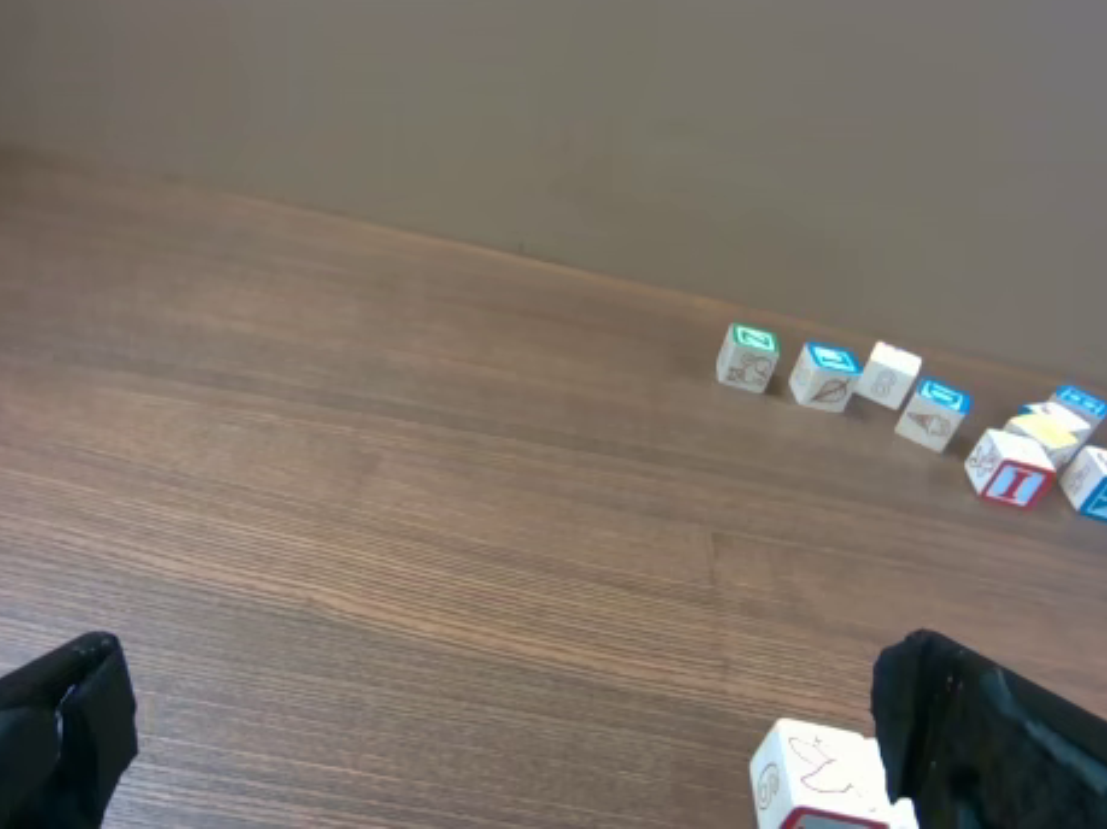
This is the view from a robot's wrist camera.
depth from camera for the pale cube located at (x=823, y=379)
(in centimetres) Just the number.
48.9
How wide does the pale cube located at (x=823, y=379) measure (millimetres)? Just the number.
37
